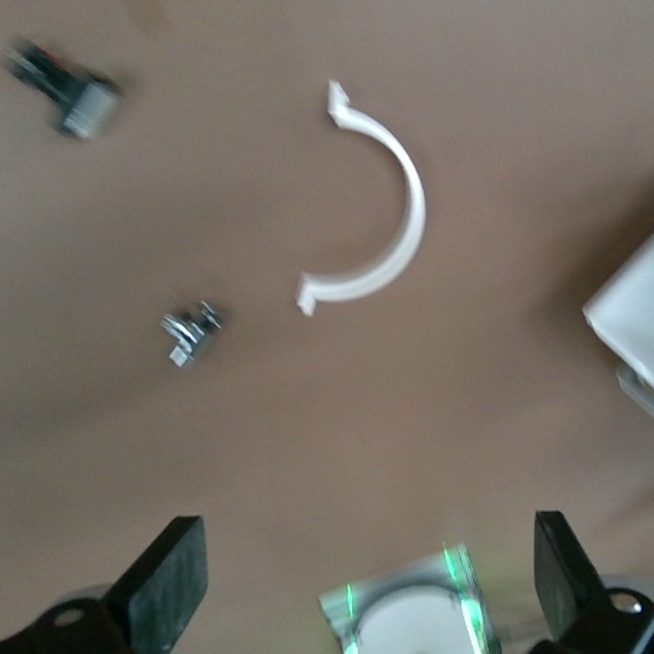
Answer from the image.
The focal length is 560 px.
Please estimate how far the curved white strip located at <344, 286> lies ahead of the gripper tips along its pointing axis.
Approximately 35.0cm.
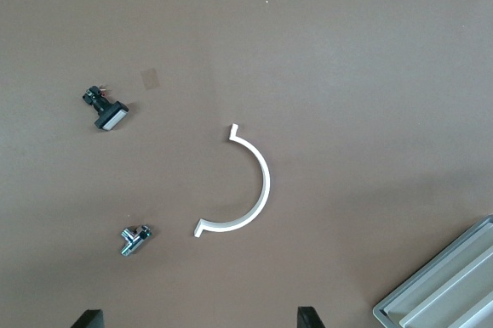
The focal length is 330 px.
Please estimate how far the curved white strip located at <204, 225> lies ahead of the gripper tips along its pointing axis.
Approximately 38.0cm.
